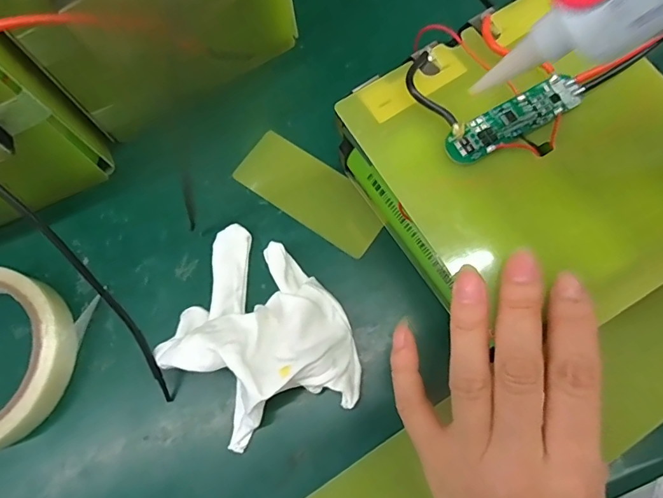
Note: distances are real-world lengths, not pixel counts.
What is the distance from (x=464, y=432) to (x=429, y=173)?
107mm

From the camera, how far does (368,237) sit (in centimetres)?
26.8

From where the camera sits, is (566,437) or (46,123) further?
(46,123)

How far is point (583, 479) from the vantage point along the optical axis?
0.510ft

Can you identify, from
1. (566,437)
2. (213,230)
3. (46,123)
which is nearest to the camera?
(566,437)

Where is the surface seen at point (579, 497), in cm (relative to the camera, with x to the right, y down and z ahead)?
(8.5, 8.5, 15.5)

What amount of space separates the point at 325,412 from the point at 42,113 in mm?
212

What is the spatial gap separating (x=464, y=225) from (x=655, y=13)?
0.099 metres

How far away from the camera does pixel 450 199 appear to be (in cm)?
19.7

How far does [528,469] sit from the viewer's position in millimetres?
162

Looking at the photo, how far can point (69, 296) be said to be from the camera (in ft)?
0.888

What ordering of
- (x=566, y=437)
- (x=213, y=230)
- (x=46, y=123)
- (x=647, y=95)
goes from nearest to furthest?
1. (x=566, y=437)
2. (x=647, y=95)
3. (x=46, y=123)
4. (x=213, y=230)

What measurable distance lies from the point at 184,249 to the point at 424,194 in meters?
0.154

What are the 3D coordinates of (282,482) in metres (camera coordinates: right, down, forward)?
(-0.025, 0.119, 0.232)

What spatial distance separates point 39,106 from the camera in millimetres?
225

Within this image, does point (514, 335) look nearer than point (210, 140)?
Yes

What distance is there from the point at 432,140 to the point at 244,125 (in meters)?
0.145

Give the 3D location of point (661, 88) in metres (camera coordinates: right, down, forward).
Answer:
(0.148, -0.072, 0.203)

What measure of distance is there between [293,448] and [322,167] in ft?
0.535

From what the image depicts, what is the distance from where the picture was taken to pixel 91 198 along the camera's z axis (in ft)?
0.953

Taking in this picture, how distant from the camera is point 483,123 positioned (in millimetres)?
201

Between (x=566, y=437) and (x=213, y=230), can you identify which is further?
(x=213, y=230)

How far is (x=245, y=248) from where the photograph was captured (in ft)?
0.884
